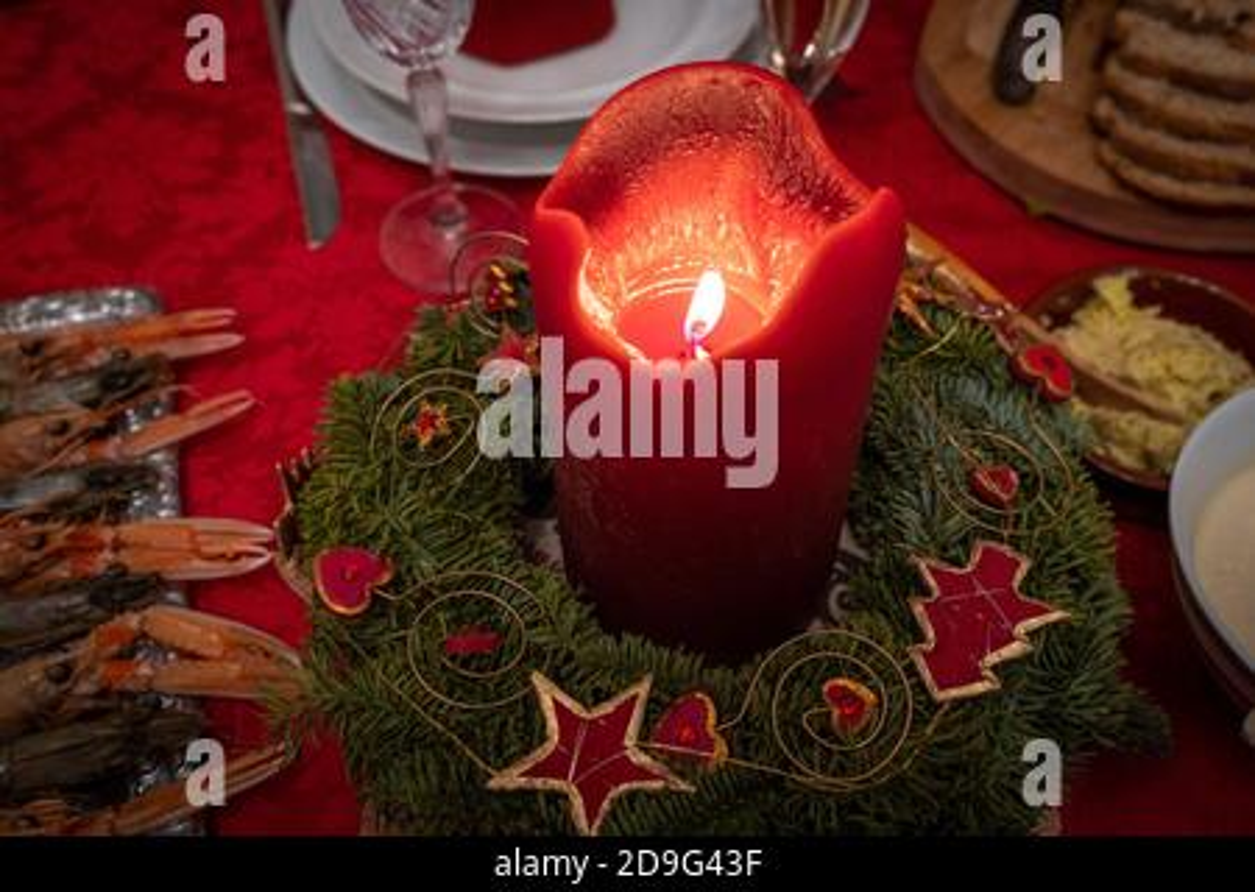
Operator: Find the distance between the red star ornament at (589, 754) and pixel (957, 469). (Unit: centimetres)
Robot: About 16.5 cm.
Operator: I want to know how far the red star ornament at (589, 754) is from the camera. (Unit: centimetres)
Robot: About 58.0 cm.
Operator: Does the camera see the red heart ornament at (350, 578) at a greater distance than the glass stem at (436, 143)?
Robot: No.
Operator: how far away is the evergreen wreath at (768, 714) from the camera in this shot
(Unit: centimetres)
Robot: About 59.0 cm.
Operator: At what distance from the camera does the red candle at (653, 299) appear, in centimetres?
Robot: About 59.8 cm.
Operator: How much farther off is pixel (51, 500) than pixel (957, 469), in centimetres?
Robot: About 9.8 cm.
